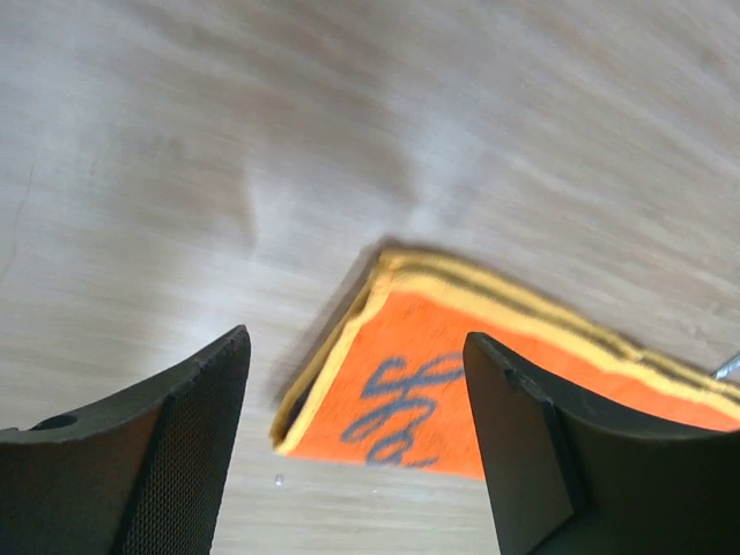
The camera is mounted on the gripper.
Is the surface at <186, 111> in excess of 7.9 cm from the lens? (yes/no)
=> yes
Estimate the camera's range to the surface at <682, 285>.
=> 22.0 cm
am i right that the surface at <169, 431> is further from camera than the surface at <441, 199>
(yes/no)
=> no
